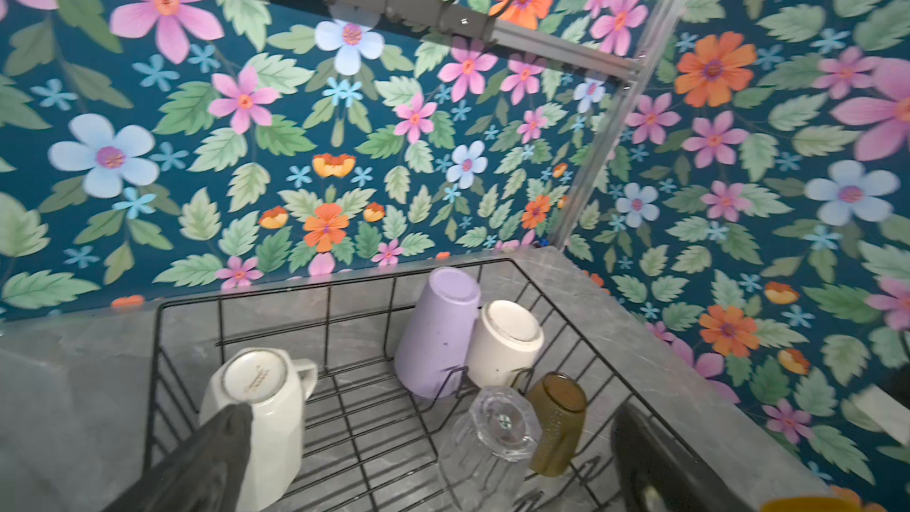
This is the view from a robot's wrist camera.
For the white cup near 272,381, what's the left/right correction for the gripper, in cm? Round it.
Roughly 12 centimeters to the left for the white cup near 272,381.
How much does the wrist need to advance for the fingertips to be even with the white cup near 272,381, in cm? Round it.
Around 14 centimeters to go.
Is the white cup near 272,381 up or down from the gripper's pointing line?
In the gripper's frame, pointing straight at the white cup near 272,381 requires the gripper to move down.
